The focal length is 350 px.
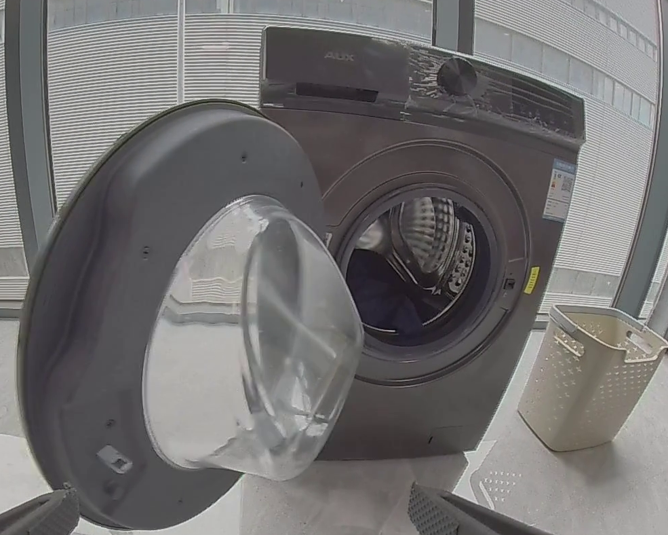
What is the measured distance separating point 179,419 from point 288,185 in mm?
255

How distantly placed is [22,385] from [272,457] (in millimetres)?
190

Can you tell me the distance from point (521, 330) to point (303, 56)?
65.0 cm

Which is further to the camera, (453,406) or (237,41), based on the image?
(237,41)

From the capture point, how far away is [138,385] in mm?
208

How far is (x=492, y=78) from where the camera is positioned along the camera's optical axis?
1.771 feet

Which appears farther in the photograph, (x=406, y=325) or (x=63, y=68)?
(x=63, y=68)

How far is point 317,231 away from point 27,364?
37.7cm

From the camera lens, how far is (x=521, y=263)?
26.44 inches

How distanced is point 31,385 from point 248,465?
0.177 metres

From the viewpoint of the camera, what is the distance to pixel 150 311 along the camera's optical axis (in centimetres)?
20.9

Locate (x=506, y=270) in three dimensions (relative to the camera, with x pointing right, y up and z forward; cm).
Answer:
(33.3, 0.0, 67.3)

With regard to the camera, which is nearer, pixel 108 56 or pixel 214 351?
pixel 214 351

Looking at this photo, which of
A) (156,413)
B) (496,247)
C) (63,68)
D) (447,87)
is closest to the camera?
(156,413)

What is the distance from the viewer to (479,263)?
690mm

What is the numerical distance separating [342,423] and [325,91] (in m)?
0.621

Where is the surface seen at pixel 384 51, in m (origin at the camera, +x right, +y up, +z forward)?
(0.088, 0.317, 0.496)

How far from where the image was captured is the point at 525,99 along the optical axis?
56.1 cm

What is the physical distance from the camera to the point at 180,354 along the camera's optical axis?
229 mm

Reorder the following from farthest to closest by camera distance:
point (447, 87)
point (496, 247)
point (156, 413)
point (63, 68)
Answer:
point (63, 68) > point (496, 247) > point (447, 87) > point (156, 413)

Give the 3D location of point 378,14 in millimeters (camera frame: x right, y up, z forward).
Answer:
(205, 906, 1170)

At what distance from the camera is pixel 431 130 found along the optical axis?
0.547 m

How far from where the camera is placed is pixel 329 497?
0.660 m
